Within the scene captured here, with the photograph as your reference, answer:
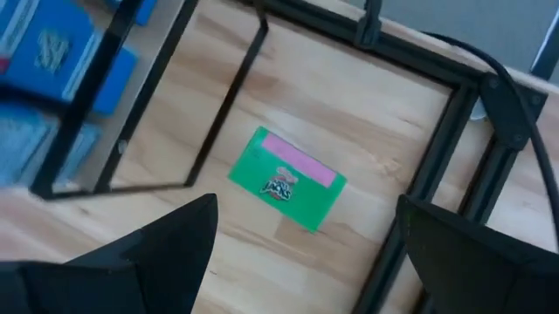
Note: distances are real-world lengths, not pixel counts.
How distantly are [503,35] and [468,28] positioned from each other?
1.53 inches

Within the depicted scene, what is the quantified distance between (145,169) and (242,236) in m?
0.14

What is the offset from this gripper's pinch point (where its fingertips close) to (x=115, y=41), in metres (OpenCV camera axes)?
(-0.106, -0.087, 0.052)

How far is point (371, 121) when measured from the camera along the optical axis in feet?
1.01

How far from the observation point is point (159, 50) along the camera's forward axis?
178 mm

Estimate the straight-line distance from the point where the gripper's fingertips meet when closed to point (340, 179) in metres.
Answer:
0.09

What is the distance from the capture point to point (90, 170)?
0.585 feet

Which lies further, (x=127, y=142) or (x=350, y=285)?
(x=350, y=285)

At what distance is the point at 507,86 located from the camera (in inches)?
10.67

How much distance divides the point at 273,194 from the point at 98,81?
0.410 feet

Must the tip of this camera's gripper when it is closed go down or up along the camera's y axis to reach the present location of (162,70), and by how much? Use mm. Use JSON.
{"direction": "up", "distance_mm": 78}

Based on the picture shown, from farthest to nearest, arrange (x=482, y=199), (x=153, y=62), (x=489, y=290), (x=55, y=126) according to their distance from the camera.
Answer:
(x=482, y=199) > (x=153, y=62) > (x=55, y=126) > (x=489, y=290)

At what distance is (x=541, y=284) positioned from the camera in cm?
5.3

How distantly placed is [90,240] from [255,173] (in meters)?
0.26

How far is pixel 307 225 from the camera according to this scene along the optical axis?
18.9 cm

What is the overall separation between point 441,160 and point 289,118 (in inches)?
6.42

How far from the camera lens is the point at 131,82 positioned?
17.7cm

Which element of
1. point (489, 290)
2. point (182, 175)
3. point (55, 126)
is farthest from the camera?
point (182, 175)

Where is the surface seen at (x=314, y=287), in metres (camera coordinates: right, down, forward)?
(0.035, 0.138, 0.304)

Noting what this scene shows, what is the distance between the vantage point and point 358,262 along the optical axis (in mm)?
301

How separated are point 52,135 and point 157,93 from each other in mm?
200

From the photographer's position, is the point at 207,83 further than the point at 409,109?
Yes

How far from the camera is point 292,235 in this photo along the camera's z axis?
1.016ft

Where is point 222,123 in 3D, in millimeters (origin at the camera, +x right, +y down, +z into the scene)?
(-68, -42, 325)

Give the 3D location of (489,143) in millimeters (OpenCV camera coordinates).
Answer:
(216, -17, 289)

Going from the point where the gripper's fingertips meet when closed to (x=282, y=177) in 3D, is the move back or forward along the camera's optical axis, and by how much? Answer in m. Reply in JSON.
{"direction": "forward", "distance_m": 0.083}

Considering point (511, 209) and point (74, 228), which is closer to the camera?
point (511, 209)
